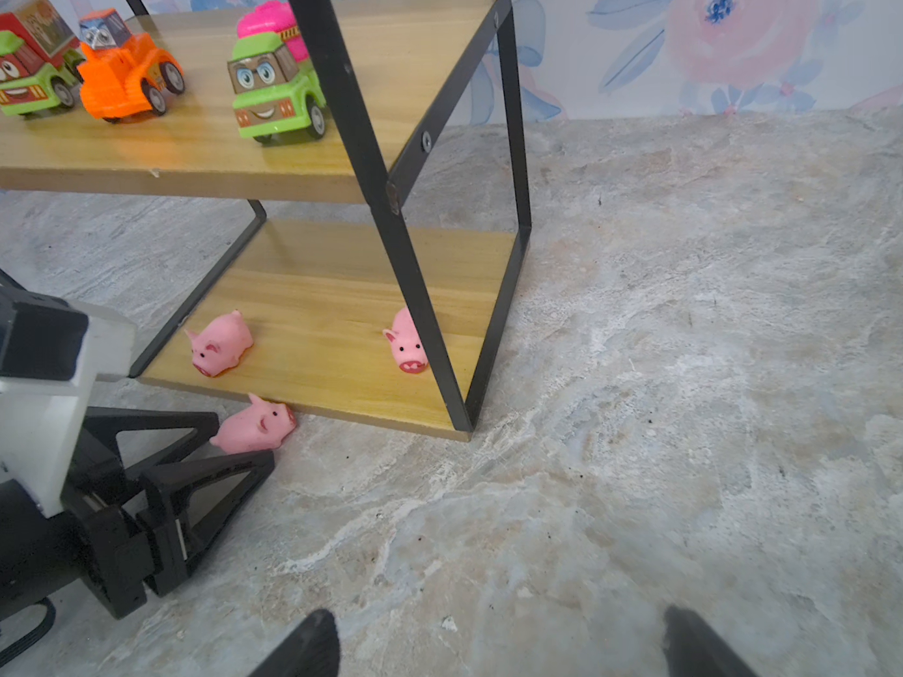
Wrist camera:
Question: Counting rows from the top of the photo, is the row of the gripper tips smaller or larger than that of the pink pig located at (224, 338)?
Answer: The row number is larger for the gripper tips.

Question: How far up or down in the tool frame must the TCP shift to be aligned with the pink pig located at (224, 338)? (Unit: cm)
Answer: The up/down offset of the pink pig located at (224, 338) from the tool axis, in the gripper frame, is 3.4 cm down.

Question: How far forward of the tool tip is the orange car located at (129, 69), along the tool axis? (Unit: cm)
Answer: Estimated 18.3 cm.

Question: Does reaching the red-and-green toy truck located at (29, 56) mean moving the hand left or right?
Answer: That's left.

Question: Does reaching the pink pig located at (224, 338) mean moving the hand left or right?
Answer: That's left.

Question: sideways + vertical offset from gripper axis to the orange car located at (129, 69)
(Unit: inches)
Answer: The in-plane displacement from the gripper axis to the orange car located at (129, 69) amounts to 6.7 in left and 4.6 in up.

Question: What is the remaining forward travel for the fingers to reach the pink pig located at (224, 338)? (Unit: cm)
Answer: About 25.0 cm, forward only.

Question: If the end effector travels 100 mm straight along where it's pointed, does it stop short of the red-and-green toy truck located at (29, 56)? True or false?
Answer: True.

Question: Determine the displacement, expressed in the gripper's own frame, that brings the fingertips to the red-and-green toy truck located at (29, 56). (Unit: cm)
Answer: The fingertips will meet the red-and-green toy truck located at (29, 56) after a gripper-frame move of 23.0 cm left, 12.6 cm up and 20.2 cm forward.

